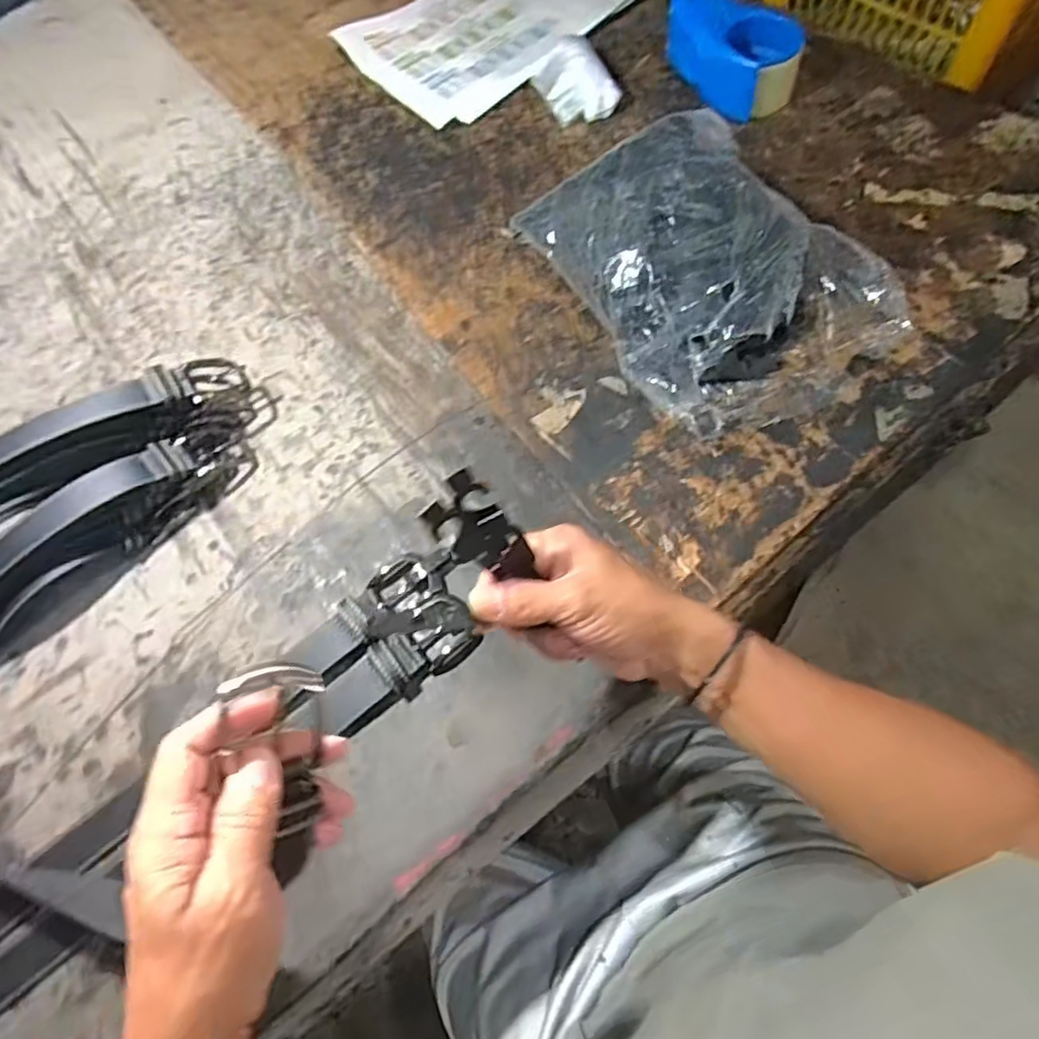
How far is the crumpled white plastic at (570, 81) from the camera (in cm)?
75.0
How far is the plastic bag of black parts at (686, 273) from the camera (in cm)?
58.5
